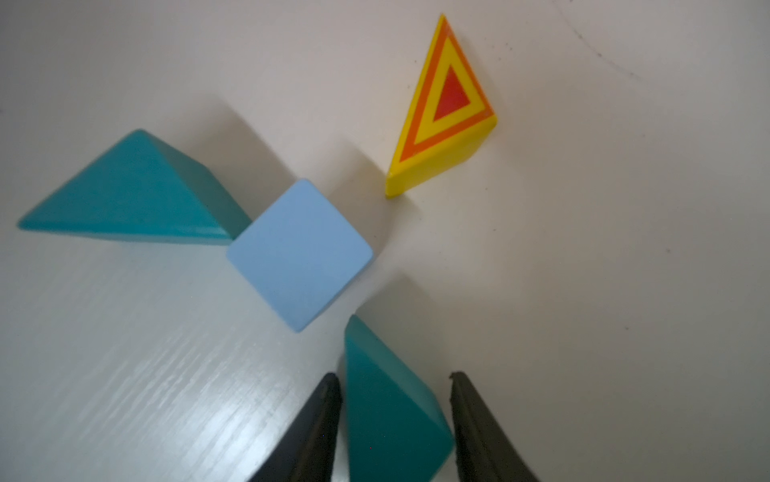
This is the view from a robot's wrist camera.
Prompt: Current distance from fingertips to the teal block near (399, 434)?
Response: 2.0cm.

